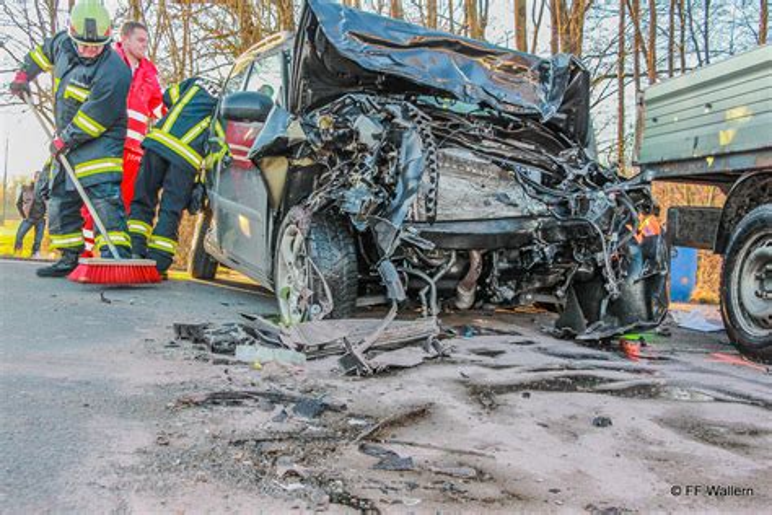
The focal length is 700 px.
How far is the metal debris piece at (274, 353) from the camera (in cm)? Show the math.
Endpoints: (234, 352), (306, 358)
Actual span ≈ 32.9 cm
Span in pixels = √((306 − 234)² + (358 − 352)²) = 72 px
Depth = focal length × actual span ÷ span in pixels = 700 × 32.9 ÷ 72 = 319.9 cm
